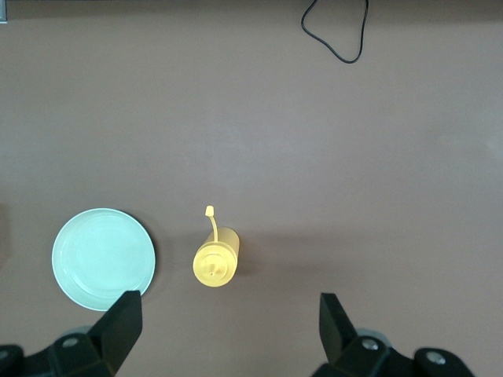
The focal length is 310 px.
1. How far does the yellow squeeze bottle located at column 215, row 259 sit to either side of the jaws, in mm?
40 millimeters left
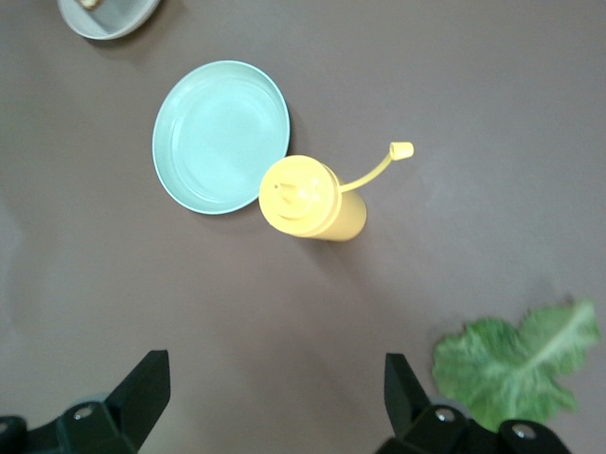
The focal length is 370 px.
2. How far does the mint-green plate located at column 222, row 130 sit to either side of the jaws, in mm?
96 millimeters left
